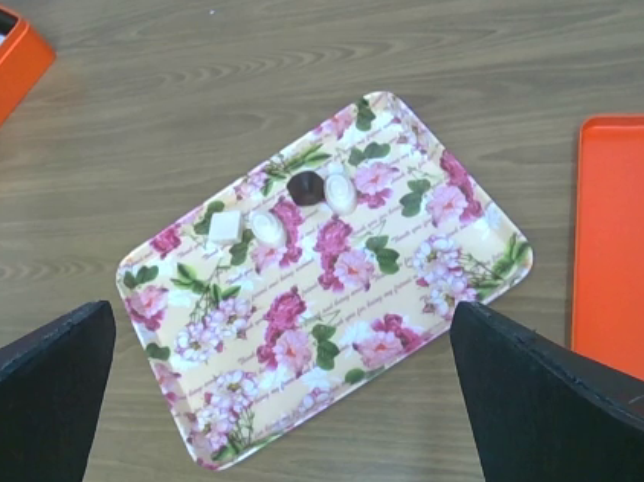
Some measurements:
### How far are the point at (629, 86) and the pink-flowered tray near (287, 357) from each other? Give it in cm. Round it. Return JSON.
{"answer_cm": 34}

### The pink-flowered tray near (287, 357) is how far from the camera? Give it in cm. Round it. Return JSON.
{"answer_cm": 46}

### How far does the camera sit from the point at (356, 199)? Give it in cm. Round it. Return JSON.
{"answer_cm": 50}

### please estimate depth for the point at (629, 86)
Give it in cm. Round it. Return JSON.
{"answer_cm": 49}

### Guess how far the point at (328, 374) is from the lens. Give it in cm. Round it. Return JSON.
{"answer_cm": 45}

